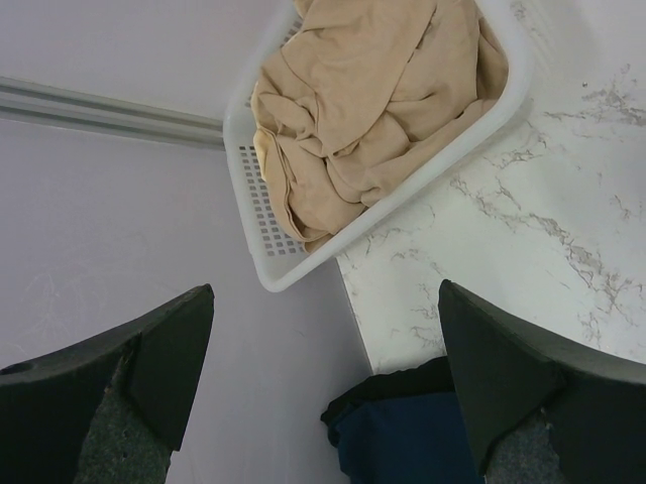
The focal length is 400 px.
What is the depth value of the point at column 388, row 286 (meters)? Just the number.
0.451
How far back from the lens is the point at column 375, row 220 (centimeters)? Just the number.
32.2
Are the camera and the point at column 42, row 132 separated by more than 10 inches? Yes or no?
yes
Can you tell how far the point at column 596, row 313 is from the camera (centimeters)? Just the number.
29.3
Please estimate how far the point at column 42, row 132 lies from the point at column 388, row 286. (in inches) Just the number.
16.2
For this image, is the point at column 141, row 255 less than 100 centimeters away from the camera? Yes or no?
yes
